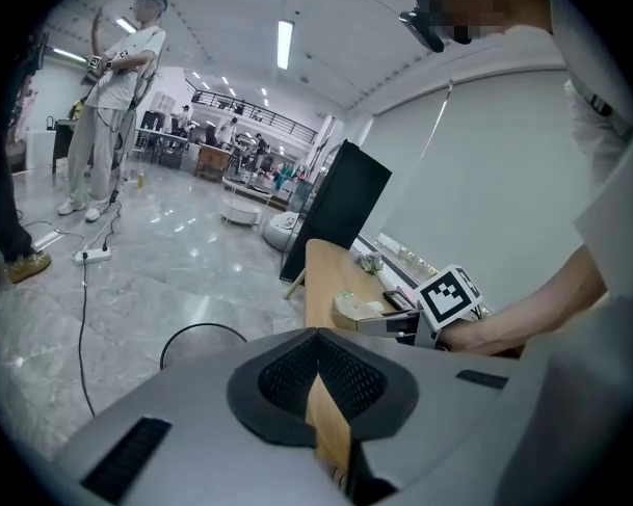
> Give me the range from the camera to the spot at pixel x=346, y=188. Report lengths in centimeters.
94.2
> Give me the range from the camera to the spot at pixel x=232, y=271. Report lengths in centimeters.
100.2
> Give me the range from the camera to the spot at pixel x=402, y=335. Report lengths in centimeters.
21.7
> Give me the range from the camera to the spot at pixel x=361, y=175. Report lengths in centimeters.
91.4
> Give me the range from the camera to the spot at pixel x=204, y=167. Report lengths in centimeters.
290.5
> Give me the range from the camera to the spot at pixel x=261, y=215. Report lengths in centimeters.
201.0
